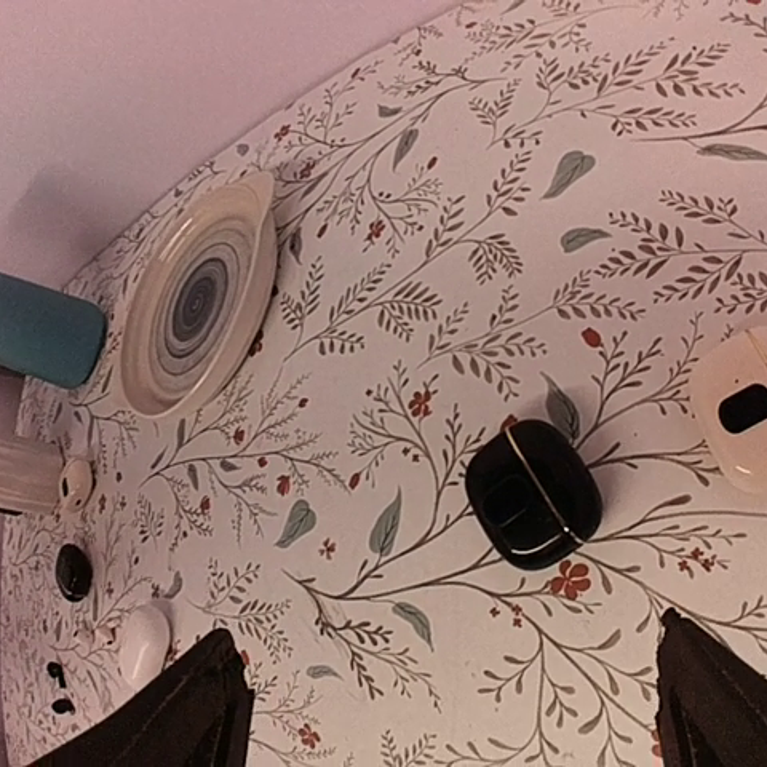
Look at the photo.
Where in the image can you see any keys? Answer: not in this picture
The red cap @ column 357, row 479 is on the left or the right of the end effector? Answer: not in view
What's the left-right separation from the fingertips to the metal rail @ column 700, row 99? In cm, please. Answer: not in the image
